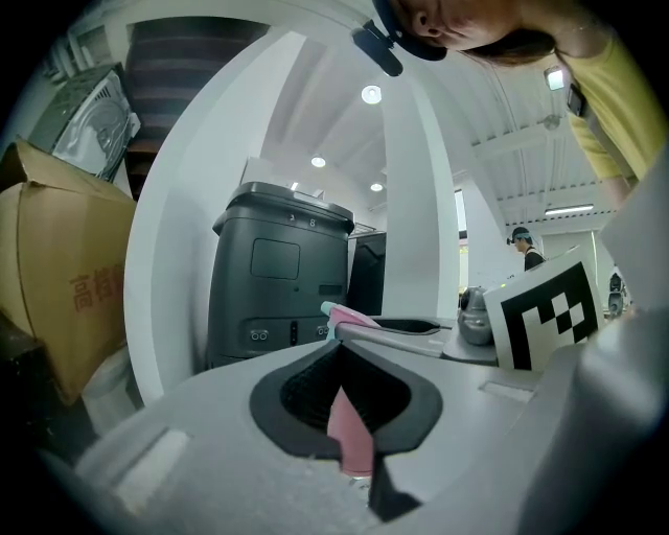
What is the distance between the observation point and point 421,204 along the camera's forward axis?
511 mm

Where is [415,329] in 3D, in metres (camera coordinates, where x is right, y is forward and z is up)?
(0.080, 0.144, -0.066)

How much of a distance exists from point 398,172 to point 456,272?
0.482 m

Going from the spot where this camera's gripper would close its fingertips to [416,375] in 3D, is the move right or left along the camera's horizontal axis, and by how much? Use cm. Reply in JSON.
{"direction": "right", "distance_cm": 2.7}

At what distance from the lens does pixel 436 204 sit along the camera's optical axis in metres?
0.459

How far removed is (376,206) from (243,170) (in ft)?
21.198

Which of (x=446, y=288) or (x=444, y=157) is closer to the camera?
(x=446, y=288)

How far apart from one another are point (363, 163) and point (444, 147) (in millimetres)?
5769

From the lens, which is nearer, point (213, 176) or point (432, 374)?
point (432, 374)

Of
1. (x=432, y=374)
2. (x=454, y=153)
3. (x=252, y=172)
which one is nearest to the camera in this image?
(x=432, y=374)

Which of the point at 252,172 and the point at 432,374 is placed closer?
the point at 432,374

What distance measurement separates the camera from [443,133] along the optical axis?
3.124 meters

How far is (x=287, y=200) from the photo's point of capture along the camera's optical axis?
1.563 feet

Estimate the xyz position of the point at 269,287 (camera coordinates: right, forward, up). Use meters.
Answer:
(-0.214, 0.479, -0.072)

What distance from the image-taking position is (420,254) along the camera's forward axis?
504 millimetres

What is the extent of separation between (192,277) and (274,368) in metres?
0.745

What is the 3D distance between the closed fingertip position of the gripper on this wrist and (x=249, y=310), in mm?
447

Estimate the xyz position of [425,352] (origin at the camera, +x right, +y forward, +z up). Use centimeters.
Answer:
(5.5, 8.2, -5.4)

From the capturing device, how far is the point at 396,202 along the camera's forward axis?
2.034 ft

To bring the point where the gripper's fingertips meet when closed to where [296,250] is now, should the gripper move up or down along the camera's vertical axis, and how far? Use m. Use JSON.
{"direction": "up", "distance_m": 0.105}

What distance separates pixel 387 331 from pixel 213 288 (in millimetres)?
557

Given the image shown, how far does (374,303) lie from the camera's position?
85.5 cm

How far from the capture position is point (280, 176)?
194.41 inches

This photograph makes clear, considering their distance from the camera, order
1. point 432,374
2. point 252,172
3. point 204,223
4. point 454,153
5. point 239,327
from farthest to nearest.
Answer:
point 454,153 > point 252,172 > point 204,223 > point 239,327 > point 432,374

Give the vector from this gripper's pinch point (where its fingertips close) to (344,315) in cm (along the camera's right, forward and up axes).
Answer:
(0.1, 4.9, 0.2)

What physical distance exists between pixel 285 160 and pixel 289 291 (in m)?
6.001

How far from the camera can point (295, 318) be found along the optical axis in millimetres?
518
